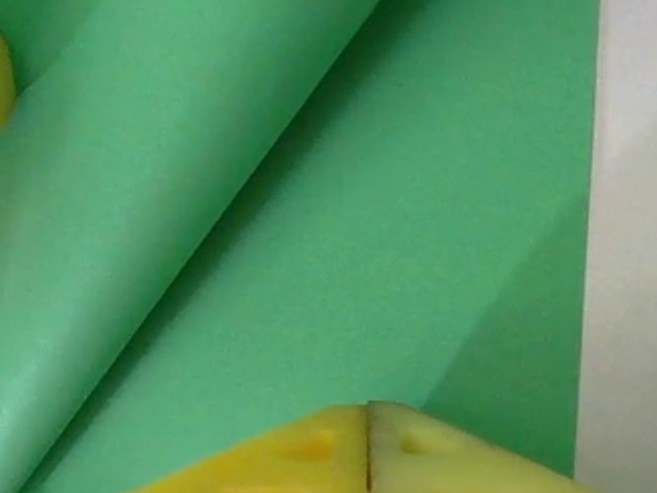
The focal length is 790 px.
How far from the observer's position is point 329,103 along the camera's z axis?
0.313ft

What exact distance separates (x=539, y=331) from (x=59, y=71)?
0.238 feet

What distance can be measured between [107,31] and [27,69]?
0.02 meters

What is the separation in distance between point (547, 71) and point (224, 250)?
5.0 cm

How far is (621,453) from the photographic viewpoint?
80 millimetres

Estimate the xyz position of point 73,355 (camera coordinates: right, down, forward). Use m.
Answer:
(-0.036, 0.015, 0.117)

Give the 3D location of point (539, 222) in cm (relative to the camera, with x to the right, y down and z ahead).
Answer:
(2.2, -0.3, 8.2)

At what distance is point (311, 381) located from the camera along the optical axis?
0.10 metres

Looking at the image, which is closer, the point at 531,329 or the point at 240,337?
the point at 531,329

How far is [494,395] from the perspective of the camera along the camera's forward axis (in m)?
0.09

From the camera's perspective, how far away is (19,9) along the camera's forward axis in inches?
4.17

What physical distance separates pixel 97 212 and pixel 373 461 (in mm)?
50

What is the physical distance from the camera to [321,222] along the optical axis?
0.10m

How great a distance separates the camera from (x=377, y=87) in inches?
3.59

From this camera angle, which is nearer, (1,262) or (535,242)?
(535,242)

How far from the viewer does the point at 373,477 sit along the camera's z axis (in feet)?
0.25

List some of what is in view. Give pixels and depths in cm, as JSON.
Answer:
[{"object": "flat paper", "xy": [424, 248], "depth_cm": 9.1}]

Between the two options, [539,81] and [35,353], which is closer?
[539,81]
